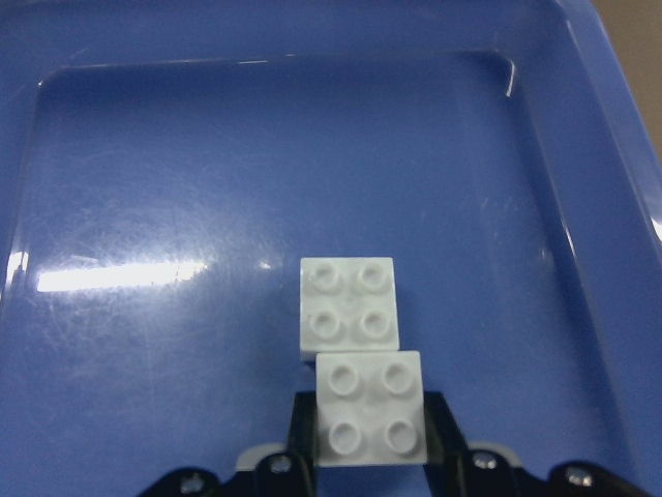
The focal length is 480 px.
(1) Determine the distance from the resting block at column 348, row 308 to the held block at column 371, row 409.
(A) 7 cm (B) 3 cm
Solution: B
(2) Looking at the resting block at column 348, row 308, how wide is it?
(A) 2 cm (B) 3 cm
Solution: B
